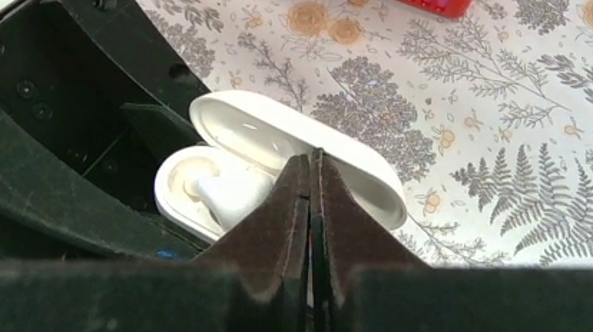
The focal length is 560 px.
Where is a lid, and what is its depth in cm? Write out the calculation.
Position in the image: (241, 123)
Edges: (195, 100), (403, 200)
Size in pixels = √((403 - 195)² + (200 - 100)²) = 231 px
Physical size ≈ 6.4 cm
Depth = focal length × physical size / size in pixels = 560 × 6.4 / 231 = 15.5 cm
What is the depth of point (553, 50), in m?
0.532
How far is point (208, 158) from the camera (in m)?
0.162
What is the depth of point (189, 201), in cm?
15.5
